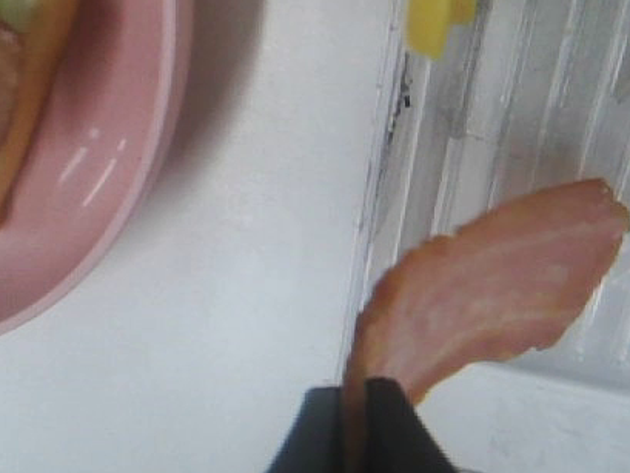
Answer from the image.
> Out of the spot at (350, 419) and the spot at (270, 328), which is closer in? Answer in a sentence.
Comparing how far the spot at (350, 419) and the spot at (270, 328) are from the camera, the nearer is the spot at (350, 419).
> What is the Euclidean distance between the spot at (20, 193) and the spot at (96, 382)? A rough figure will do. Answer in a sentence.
Going straight from the spot at (20, 193) to the spot at (96, 382) covers 65 mm.
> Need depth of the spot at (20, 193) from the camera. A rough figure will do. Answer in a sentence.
The z-distance from the camera to the spot at (20, 193) is 220 mm.
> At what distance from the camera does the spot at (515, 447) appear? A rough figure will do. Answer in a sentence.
The range from the camera to the spot at (515, 447) is 226 mm.
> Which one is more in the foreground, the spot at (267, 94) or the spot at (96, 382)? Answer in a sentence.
Between the spot at (267, 94) and the spot at (96, 382), the one more in the foreground is the spot at (267, 94).
